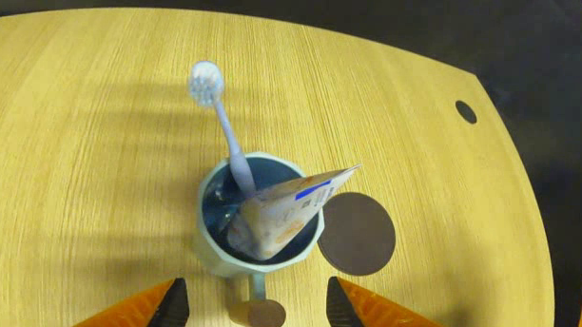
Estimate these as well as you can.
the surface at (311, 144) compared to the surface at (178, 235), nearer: surface at (178, 235)
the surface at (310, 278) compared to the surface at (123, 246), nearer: surface at (123, 246)
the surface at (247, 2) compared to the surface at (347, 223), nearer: surface at (347, 223)
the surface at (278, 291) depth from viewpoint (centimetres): 25
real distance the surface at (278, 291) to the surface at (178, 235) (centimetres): 11
